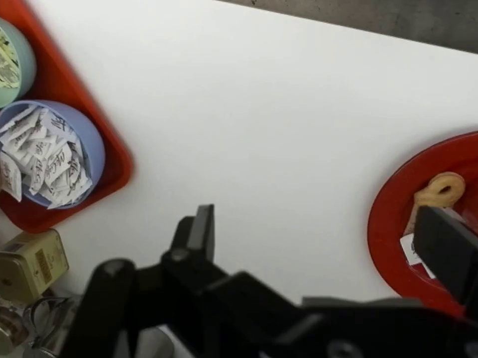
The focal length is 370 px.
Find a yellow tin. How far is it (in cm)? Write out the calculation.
Location: (37, 266)
Edge pixels: (19, 234), (39, 296)
Span in pixels = √((39 - 19)² + (296 - 234)²) = 65 px
Actual span ≈ 11.5 cm
Depth = focal length × actual span / span in pixels = 370 × 11.5 / 65 = 65.5 cm
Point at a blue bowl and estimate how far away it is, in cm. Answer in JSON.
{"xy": [91, 144], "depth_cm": 50.6}
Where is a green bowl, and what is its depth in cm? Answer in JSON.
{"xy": [27, 59], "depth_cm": 49.6}
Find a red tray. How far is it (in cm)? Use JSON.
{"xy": [91, 117], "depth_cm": 53.1}
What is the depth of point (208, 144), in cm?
49.9
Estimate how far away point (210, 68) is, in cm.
45.7
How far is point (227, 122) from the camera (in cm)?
47.9
